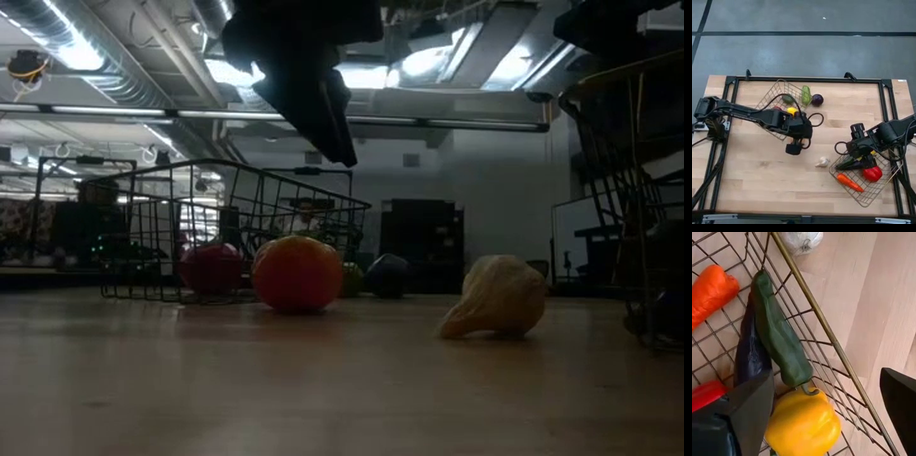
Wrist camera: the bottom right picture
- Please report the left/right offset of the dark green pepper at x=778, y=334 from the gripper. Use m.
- 0.040 meters left
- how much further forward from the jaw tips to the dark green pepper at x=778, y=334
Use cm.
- about 9.5 centimeters
